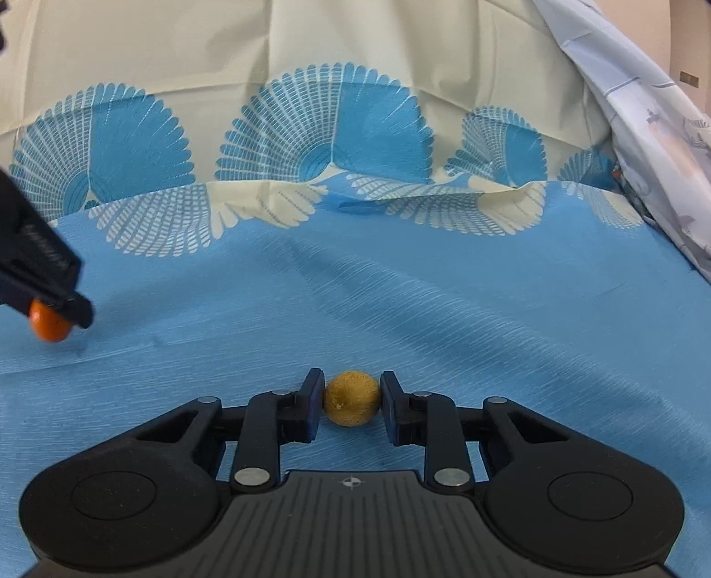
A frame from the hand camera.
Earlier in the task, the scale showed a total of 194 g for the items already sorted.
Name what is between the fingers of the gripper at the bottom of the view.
A small round yellow-brown fruit

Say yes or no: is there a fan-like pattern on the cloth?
Yes, the cloth has a fan-like pattern on it.

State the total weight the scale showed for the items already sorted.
194 g

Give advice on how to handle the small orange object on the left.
Grip it lightly so that it isn't squashed or dropped.

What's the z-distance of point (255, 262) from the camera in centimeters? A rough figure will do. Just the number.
24

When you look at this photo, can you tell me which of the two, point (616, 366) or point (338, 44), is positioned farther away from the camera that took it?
point (338, 44)

